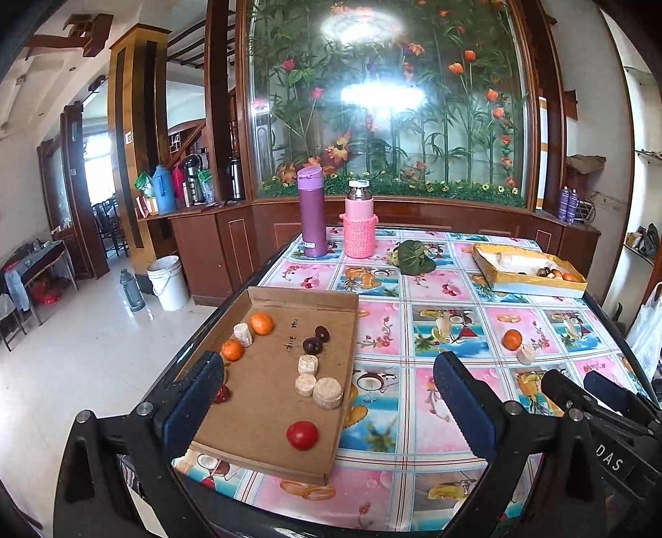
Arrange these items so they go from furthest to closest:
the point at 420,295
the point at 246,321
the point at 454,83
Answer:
the point at 454,83 > the point at 420,295 > the point at 246,321

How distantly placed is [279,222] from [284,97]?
31.53 inches

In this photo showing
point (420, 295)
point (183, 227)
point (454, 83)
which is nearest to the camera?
point (420, 295)

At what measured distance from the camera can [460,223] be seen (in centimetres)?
135.0

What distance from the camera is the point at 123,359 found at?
1.23 m

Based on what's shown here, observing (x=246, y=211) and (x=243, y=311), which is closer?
(x=243, y=311)

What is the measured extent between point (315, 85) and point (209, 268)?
4.491ft

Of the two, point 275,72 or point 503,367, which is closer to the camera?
point 503,367

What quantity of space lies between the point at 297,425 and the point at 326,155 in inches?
55.85

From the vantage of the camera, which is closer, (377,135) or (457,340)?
(457,340)

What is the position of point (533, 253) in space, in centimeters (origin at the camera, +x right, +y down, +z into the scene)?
(57.0, -5.1, 55.4)

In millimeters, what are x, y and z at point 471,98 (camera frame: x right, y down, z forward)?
(824, -1008, 1087)

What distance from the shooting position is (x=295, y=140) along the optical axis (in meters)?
1.41

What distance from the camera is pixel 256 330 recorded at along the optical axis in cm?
37.3

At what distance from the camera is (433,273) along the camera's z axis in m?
0.54

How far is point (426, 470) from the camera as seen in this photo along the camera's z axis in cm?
18.0

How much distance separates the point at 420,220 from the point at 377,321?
1.14 m

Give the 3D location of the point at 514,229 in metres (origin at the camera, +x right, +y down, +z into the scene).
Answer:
(1.146, -0.255, 1.289)

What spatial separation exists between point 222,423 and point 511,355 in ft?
1.34

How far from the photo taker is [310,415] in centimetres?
25.3

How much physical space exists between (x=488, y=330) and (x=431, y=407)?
187 millimetres

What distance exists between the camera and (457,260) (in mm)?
603

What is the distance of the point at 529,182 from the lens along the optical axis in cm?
117.7
